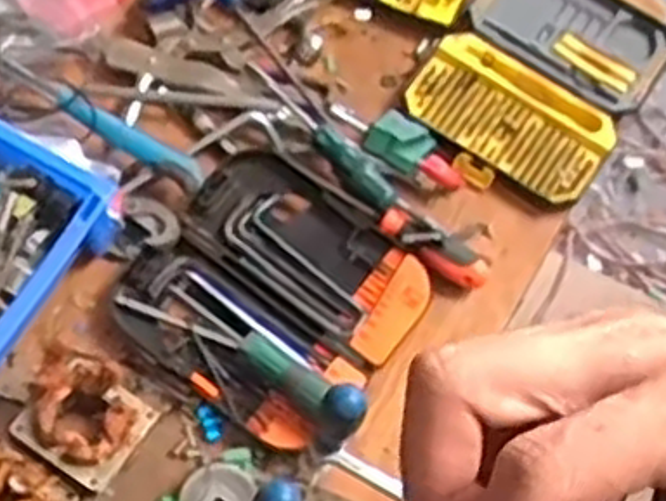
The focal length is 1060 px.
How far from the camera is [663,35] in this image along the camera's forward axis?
40.99 inches

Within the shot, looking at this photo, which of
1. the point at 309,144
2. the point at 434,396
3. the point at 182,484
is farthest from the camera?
the point at 309,144

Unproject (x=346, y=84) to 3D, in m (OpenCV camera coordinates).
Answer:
(0.013, -0.157, 1.016)

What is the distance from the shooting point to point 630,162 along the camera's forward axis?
1958 mm

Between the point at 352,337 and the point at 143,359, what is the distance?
0.178 meters

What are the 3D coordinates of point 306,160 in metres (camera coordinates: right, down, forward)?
(-0.024, -0.080, 0.958)

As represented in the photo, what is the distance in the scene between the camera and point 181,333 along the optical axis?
883mm

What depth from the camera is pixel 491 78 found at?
1.011 m

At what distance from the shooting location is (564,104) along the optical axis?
1.007m

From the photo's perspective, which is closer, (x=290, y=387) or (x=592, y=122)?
(x=290, y=387)

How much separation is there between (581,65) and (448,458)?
33.51 inches

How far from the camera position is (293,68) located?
1.005 m

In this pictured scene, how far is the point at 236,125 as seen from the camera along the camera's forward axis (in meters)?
0.972

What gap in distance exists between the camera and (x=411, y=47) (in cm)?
103.8

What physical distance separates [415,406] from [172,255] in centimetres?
68.7

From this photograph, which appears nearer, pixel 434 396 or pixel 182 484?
pixel 434 396

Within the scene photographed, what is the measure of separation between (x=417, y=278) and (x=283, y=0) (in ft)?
1.018

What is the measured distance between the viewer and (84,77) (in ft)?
3.219

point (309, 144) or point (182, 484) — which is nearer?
point (182, 484)

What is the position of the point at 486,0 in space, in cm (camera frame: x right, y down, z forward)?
(14.9, -24.1, 104.4)

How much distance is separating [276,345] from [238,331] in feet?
0.112

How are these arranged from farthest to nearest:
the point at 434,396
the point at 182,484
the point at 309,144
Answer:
the point at 309,144 > the point at 182,484 > the point at 434,396

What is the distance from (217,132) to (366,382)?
0.270 metres
